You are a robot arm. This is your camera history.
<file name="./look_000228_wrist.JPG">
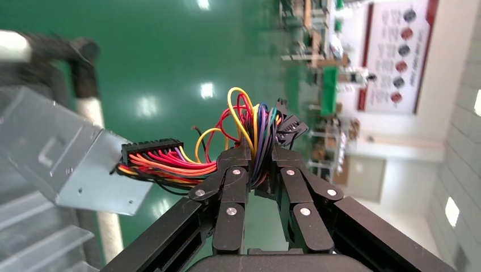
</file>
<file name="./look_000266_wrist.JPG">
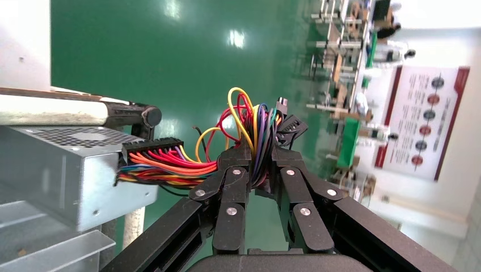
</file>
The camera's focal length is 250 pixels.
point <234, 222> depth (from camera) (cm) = 8
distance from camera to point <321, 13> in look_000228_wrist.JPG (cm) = 392
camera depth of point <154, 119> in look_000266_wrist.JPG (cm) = 35
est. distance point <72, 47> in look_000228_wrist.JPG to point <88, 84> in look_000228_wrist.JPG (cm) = 5
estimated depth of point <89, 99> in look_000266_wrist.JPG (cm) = 29
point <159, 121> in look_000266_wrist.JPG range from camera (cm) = 36
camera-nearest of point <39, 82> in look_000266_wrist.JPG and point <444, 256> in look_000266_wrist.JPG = point <39, 82> in look_000266_wrist.JPG
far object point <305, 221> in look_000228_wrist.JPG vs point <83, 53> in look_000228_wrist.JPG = point <83, 53> in look_000228_wrist.JPG
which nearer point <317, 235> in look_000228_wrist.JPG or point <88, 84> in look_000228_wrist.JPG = point <317, 235> in look_000228_wrist.JPG
